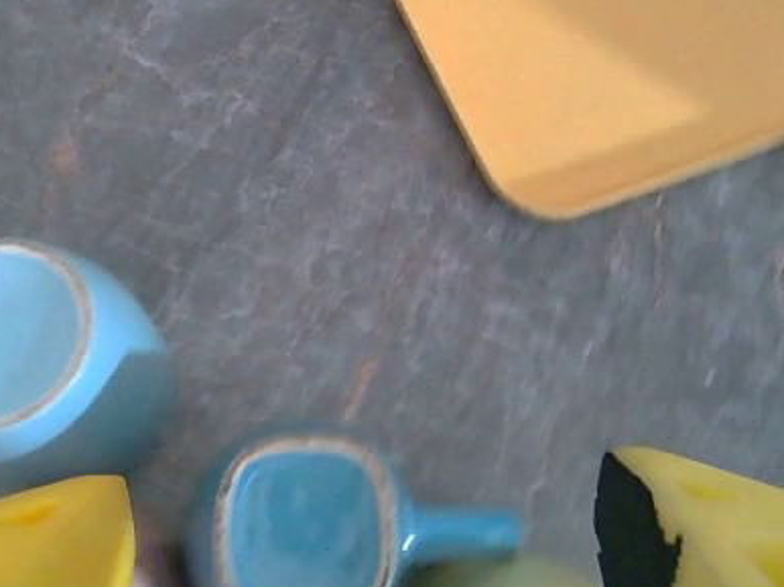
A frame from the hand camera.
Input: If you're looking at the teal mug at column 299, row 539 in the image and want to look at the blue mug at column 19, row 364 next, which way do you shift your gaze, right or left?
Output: Left.
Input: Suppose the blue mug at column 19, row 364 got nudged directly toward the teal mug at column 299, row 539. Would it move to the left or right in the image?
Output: Right.
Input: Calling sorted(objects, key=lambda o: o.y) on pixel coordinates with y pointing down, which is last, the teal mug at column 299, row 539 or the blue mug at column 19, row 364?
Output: The teal mug.
